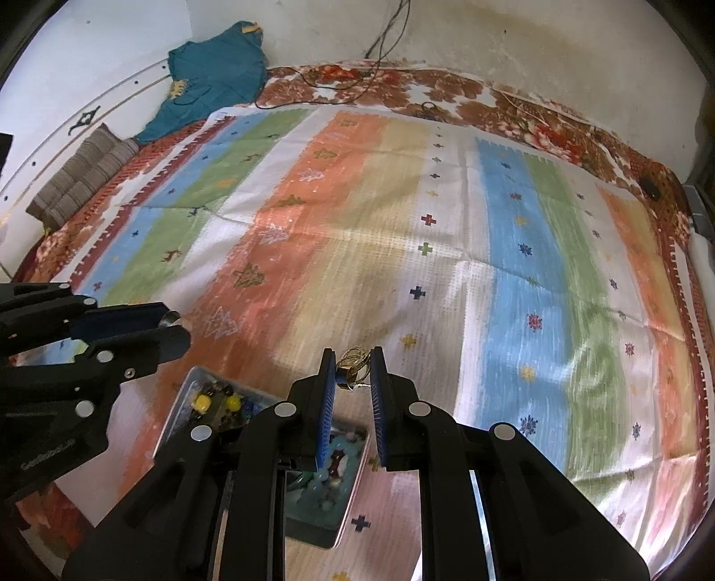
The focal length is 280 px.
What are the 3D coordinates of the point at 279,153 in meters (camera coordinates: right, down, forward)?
(-0.140, -0.251, 0.440)

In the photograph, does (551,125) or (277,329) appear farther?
(551,125)

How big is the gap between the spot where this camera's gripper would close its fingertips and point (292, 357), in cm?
13.8

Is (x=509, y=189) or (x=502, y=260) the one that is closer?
(x=502, y=260)

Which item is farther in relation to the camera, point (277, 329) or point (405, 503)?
point (277, 329)

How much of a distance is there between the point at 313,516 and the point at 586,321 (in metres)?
0.366

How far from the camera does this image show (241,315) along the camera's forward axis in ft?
0.893

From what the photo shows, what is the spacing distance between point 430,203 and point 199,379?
344 millimetres

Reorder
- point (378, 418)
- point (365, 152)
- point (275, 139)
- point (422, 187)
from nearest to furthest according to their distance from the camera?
point (378, 418), point (422, 187), point (365, 152), point (275, 139)

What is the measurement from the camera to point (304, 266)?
31.0cm

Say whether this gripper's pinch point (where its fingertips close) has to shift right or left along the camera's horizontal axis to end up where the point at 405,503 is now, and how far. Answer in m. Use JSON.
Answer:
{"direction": "right", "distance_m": 0.036}

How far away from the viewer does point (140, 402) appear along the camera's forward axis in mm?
203

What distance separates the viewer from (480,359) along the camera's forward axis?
0.241 meters

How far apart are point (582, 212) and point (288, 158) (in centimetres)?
56.0

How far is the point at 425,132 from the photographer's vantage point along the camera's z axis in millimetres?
494

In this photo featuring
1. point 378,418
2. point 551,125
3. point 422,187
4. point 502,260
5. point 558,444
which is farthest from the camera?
point 551,125

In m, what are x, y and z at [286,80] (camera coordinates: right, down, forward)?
(-0.227, -0.683, 0.670)

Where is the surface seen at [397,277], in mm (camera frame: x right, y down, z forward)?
(44, -16, 294)

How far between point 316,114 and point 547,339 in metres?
0.623

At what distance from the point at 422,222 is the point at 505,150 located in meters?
0.358

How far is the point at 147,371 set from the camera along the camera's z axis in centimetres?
8.7

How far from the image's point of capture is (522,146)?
502 millimetres

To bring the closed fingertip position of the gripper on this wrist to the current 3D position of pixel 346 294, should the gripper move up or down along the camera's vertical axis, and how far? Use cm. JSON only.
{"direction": "up", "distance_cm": 3.4}

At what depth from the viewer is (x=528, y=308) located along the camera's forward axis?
26.8 centimetres

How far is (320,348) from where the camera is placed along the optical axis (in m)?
0.256

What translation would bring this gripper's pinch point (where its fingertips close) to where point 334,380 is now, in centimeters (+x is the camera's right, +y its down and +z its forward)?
(-1.0, -0.1, -2.1)

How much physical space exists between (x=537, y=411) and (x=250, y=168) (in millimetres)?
537
